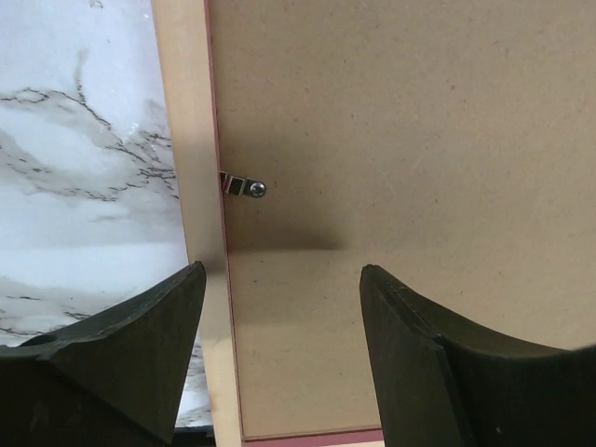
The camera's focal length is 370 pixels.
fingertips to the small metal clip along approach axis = 2.8 cm.
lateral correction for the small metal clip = Left.
